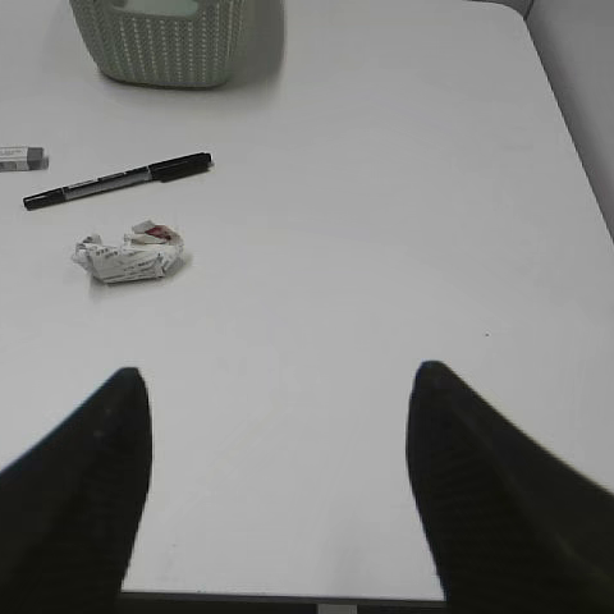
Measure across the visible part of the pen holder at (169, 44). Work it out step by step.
Physical size: about 12.3 cm
Opposite edges: (86, 44), (241, 44)
Size in the image = 241 - 86 = 155 px
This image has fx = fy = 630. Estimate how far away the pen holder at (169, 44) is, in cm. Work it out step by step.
Distance = focal length * physical size / size in the image = 630 * 12.3 / 155 = 50.0 cm
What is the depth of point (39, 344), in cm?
37.8
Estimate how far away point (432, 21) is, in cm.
64.0
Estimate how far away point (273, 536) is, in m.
0.323
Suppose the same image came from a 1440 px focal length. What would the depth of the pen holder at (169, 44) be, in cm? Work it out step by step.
Distance = focal length * physical size / size in the image = 1440 * 12.3 / 155 = 114.3 cm
